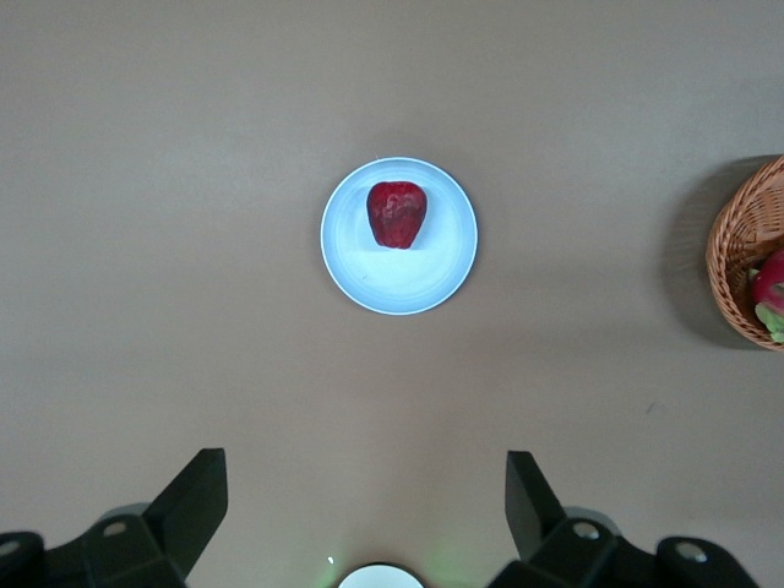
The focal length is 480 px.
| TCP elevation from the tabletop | 48 cm |
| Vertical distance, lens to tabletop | 63 cm |
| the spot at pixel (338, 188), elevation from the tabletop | 2 cm |
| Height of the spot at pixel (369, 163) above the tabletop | 2 cm |
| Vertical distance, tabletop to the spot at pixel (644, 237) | 0 cm |
